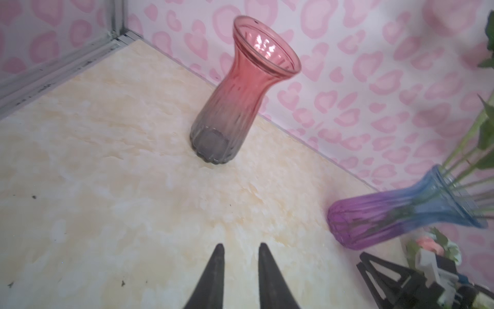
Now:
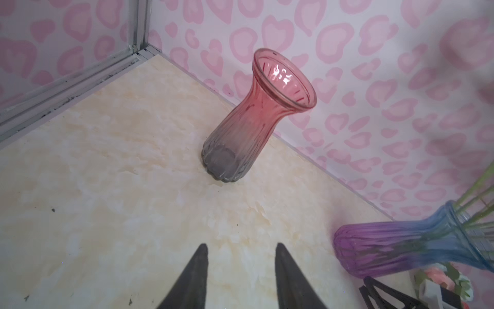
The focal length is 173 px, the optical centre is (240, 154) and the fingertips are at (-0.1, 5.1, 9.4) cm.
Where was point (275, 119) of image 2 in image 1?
[261, 90]
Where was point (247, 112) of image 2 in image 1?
[231, 86]
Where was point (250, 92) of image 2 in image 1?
[234, 63]
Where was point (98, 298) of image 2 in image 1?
[88, 281]
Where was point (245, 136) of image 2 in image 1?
[232, 111]
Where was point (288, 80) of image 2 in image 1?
[271, 51]
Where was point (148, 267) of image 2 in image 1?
[140, 249]
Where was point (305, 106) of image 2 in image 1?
[290, 71]
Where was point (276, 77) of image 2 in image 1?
[259, 49]
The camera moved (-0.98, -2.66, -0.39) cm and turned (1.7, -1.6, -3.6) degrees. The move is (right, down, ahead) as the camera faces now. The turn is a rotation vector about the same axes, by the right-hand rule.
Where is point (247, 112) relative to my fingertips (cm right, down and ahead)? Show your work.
Match in image 1: (231, 86)
Lens distortion: small
Corrected for the turn = (231, 86) rotated by (-1.7, 1.6, 3.6) degrees = (240, 92)
Shift in y = 92 − 112 = -20 px
Pixels from centre = 92 − 154 = -62 px
Depth = (focal length × move down − pixels from centre × move ahead) / shift = (173 × (-2.66) − (-62) × (-0.39)) / (-20) = (-460.18 − 24.18) / (-20) = -484.36 / (-20) = 24.2 cm
Right of the camera ≈ 0.9 cm
Down from the camera ≈ -5.5 cm
Offset = (right, down, depth) − fingertips = (0.9, -5.5, 24.2) − (-0.1, 5.1, 9.4) = (1.0, -10.6, 14.8) cm
Would the fingertips close on that exact spot? no
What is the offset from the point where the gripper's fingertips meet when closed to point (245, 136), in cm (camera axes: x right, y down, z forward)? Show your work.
Match in image 1: (232, 111)
Lens distortion: small, but non-square pixels can throw off triangulation
Depth ≈ 27.0 cm
Right of the camera ≈ 0.8 cm
Down from the camera ≈ -2.6 cm
Offset = (right, down, depth) − fingertips = (0.8, -2.6, 27.0) − (-0.1, 5.1, 9.4) = (0.9, -7.7, 17.6) cm
Would the fingertips close on that exact spot? no
